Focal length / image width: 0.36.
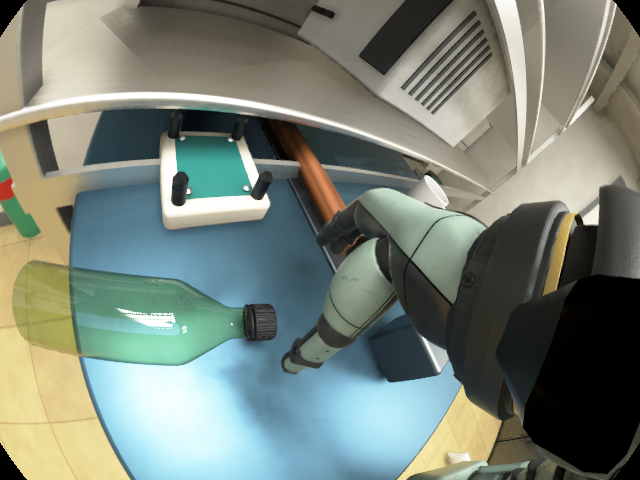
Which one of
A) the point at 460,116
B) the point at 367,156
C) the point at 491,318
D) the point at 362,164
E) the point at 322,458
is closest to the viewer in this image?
the point at 491,318

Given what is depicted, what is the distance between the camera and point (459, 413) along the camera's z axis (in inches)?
54.24

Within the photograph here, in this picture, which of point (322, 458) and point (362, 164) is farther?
point (362, 164)

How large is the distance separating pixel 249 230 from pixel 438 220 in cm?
23.2

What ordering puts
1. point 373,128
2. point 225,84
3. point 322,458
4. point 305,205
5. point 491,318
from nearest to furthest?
point 491,318 → point 322,458 → point 225,84 → point 305,205 → point 373,128

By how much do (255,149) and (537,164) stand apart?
307.2 centimetres

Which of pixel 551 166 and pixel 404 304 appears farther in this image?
pixel 551 166

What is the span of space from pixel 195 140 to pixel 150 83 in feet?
0.360

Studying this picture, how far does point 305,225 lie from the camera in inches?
12.54

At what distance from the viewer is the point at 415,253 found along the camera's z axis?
68mm

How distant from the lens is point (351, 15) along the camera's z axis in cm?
42.6

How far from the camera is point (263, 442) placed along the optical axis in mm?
146

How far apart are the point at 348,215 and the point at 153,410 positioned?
0.226 metres

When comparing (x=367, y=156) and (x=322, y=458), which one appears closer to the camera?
(x=322, y=458)

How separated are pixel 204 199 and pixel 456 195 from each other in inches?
46.21

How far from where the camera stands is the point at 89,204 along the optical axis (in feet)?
0.519

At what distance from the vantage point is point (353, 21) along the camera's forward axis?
16.85 inches

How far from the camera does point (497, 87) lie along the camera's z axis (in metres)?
0.530

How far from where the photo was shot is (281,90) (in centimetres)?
25.1

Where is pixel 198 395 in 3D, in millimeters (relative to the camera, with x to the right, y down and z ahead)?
(-104, 133, 144)

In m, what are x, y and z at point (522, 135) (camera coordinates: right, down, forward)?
(0.885, -0.457, 0.643)

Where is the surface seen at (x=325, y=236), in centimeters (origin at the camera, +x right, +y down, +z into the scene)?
(0.5, -0.3, 20.1)

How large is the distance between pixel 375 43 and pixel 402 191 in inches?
15.77
